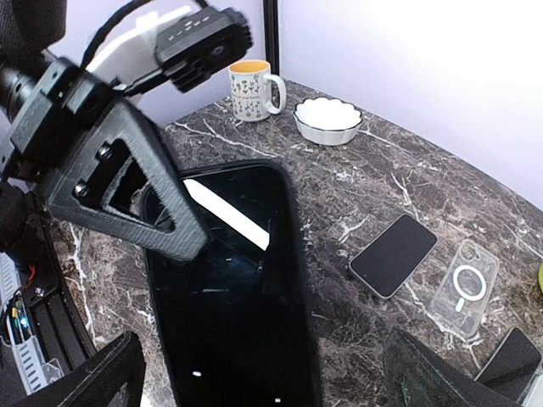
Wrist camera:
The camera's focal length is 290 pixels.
(1) Is the phone @ column 391, row 259 leftward or rightward of the gripper?
Solution: Right.
(2) How far in front of the end effector tip, along its axis, is the phone @ column 391, row 259?
Solution: 231 millimeters.
